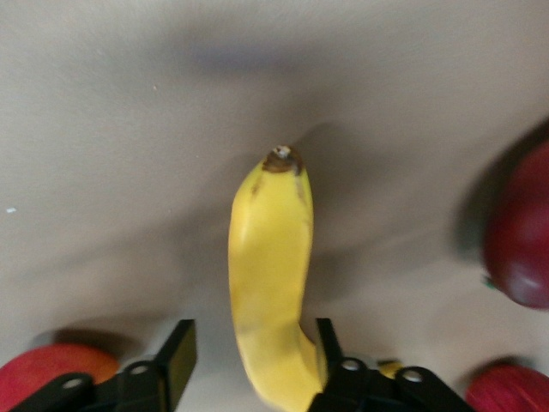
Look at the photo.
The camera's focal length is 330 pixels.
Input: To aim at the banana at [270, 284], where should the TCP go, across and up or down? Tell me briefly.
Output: 8 mm right and 33 mm up.
